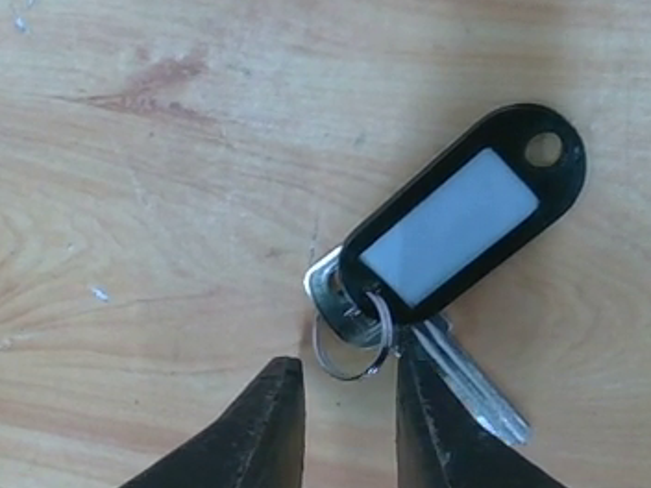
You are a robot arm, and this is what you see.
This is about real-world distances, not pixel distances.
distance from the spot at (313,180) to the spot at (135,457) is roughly 7.8 cm
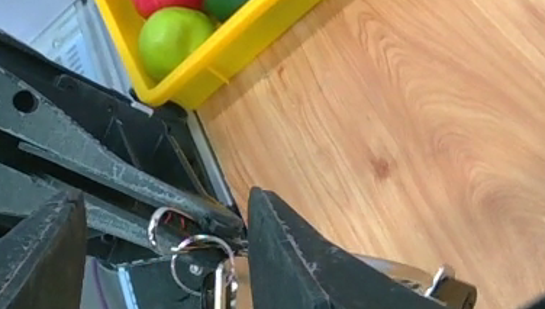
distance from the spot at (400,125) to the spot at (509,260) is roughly 11.8 cm
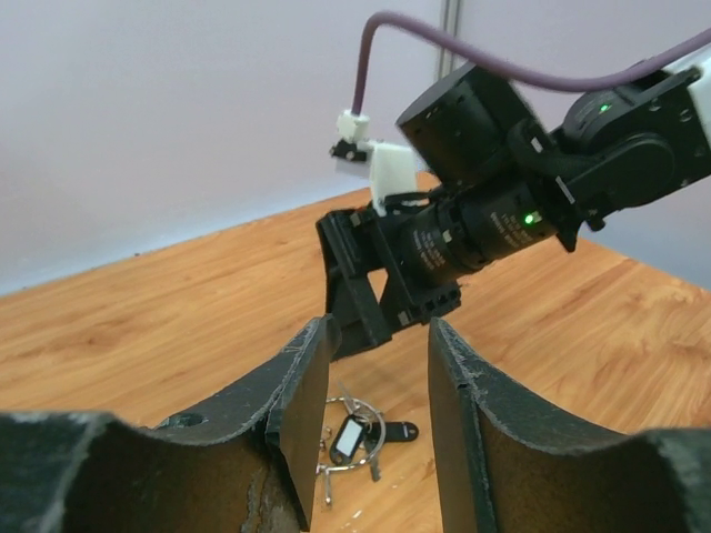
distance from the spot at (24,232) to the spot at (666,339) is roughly 79.8 cm
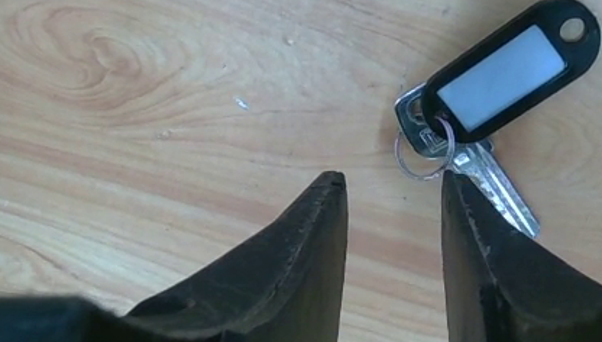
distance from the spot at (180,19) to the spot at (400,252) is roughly 9.0 cm
